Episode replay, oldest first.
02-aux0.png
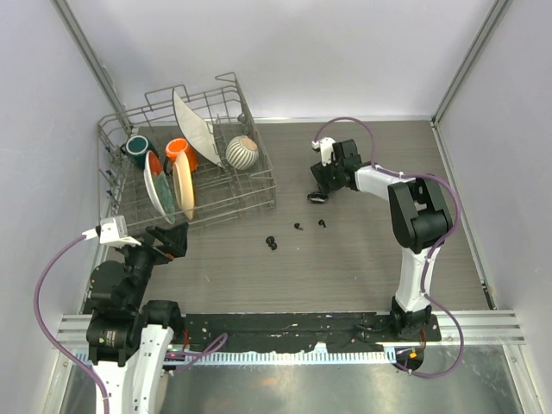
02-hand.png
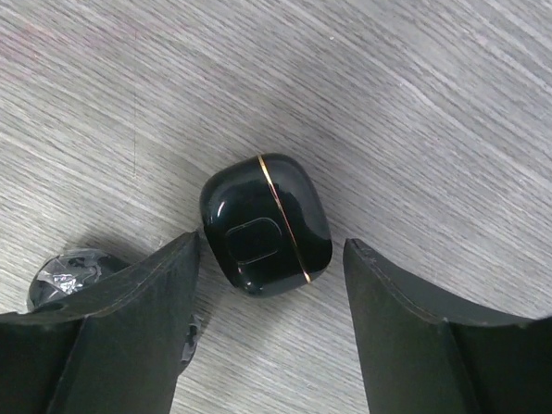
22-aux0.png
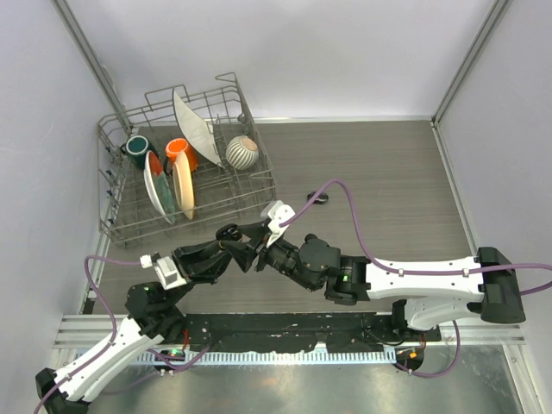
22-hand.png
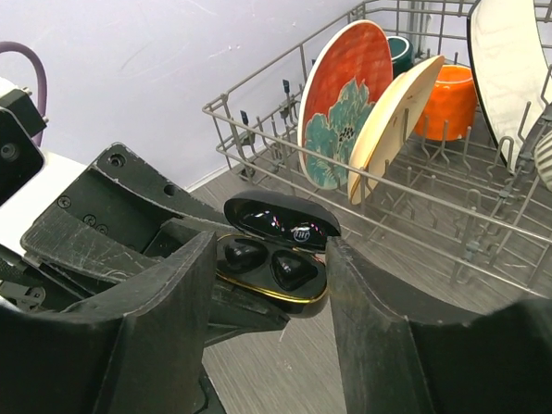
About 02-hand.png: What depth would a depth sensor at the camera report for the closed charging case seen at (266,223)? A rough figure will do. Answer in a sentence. That's 13 cm.
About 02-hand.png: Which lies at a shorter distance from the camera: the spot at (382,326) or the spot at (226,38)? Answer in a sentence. I'd say the spot at (382,326).
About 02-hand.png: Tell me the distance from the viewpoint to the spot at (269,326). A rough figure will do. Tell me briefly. About 16 cm.
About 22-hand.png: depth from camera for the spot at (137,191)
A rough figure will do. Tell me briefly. Depth: 18 cm.
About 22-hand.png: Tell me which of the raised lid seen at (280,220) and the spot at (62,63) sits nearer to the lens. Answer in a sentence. It looks like the raised lid seen at (280,220) is nearer.
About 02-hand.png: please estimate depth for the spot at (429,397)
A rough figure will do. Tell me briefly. Roughly 7 cm.
